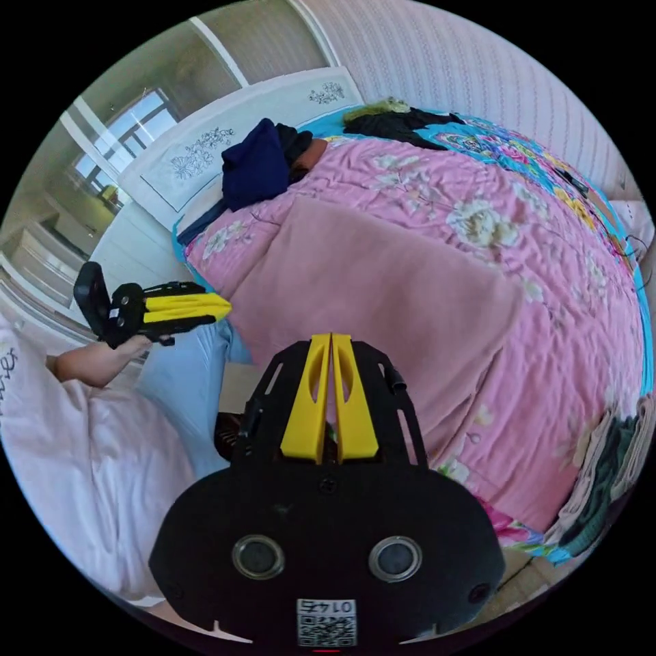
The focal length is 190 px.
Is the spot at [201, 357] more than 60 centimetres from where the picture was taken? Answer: No.
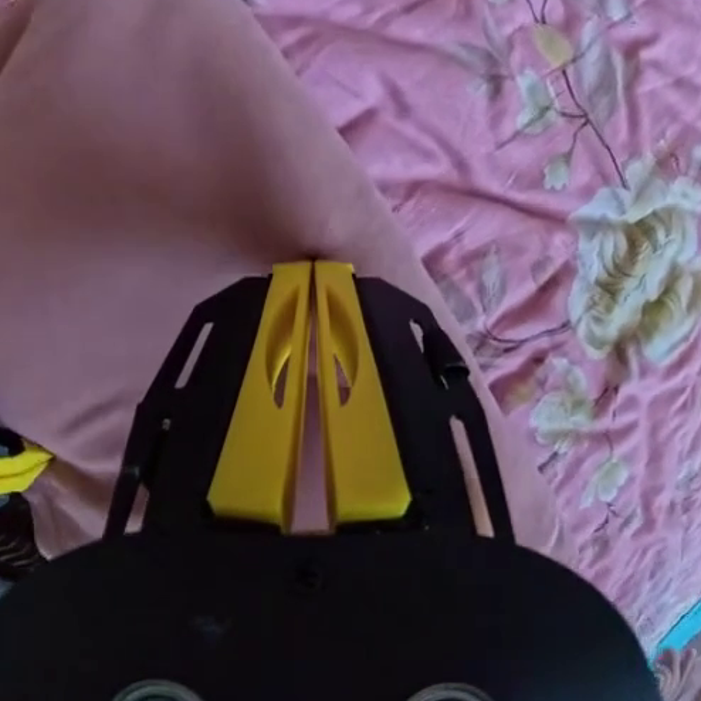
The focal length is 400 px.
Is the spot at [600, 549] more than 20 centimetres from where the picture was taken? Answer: Yes.
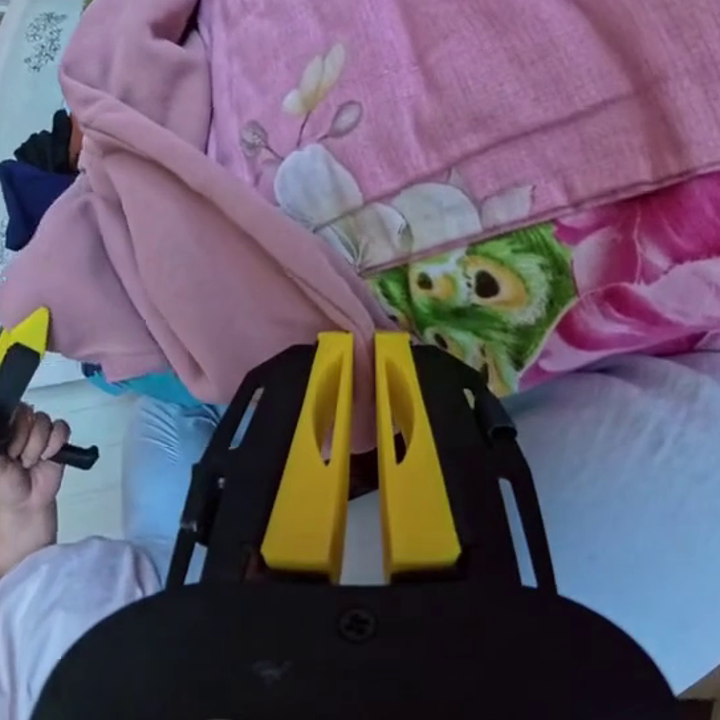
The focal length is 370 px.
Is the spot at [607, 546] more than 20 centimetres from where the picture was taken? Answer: No.
